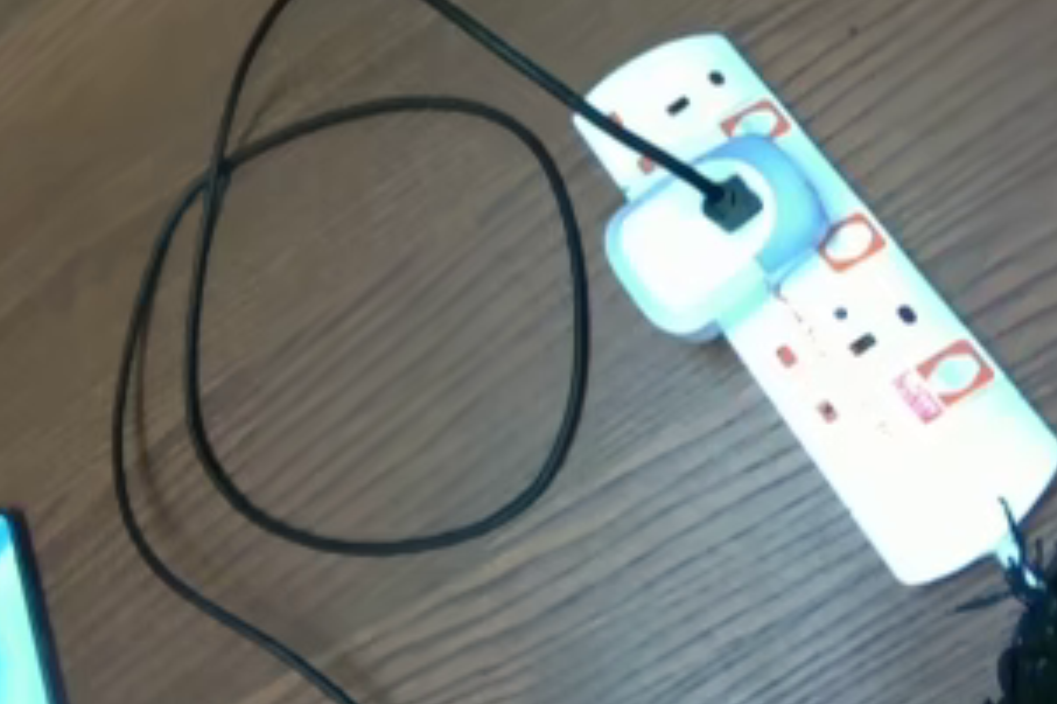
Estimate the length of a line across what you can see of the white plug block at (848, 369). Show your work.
Real size ≈ 20.7 cm
Endpoints: (606, 78), (996, 547)
Size in pixels = √((996 - 606)² + (547 - 78)²) = 610 px
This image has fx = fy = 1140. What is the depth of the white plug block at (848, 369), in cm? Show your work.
Depth = focal length · real size / size in pixels = 1140 · 20.7 / 610 = 38.7 cm
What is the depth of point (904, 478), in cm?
35.8
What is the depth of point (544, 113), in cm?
47.1
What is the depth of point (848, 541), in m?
0.382
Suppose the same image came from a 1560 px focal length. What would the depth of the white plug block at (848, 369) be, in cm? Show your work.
Depth = focal length · real size / size in pixels = 1560 · 20.7 / 610 = 52.9 cm
